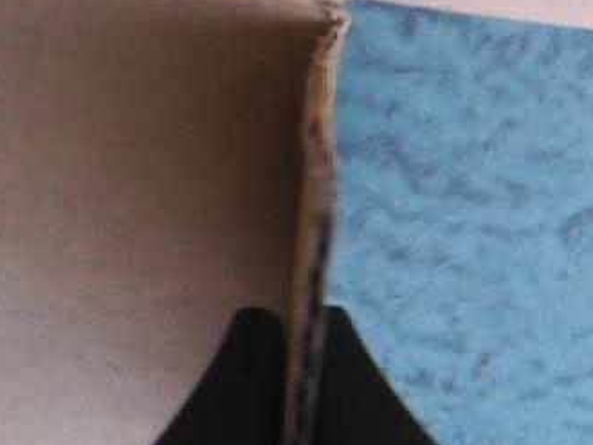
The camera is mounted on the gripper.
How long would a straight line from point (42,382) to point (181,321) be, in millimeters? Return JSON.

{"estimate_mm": 25}

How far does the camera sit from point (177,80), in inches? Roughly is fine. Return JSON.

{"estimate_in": 5}

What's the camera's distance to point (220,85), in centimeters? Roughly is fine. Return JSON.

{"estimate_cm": 14}

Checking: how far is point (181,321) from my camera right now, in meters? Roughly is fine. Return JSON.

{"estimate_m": 0.16}

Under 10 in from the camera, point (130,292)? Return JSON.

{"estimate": true}

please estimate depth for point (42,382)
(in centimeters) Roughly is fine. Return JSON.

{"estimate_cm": 15}

